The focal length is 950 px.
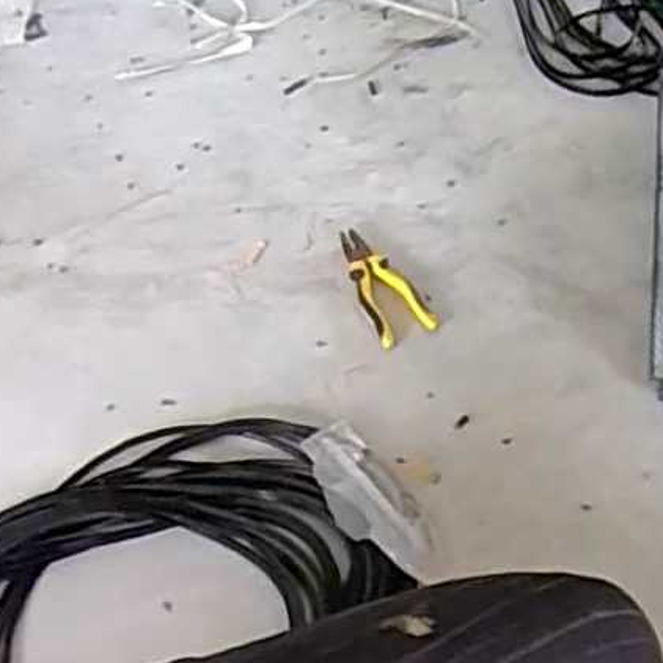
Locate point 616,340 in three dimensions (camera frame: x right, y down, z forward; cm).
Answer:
(34.1, 1.0, 112.6)

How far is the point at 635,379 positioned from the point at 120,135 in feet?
2.508

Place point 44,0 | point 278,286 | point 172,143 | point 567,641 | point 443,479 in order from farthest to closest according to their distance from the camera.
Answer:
point 44,0 → point 172,143 → point 278,286 → point 443,479 → point 567,641

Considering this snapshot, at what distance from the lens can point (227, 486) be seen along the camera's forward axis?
1.016 metres

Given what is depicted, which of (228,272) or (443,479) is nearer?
(443,479)

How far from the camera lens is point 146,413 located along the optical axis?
1.095 m

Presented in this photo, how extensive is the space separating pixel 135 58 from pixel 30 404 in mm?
596

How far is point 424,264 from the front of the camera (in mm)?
1205

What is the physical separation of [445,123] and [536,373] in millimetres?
438

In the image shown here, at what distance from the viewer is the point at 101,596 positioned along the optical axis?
0.951m

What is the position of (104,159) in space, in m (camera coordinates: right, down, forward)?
(-0.309, -0.235, 1.309)

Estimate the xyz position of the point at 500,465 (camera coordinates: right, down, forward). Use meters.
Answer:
(0.182, 0.145, 1.029)

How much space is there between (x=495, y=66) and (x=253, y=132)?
0.386m

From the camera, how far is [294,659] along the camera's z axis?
1.347 ft

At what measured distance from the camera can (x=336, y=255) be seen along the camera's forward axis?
1.223 metres

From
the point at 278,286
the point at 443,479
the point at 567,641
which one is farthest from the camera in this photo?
the point at 278,286

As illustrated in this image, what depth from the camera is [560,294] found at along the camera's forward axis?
3.881 feet

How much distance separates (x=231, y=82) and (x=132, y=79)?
0.145 m

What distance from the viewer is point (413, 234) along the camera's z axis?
1236mm

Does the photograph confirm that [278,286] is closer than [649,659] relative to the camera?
No

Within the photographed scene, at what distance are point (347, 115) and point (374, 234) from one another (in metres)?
0.233

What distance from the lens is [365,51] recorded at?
1.463 m
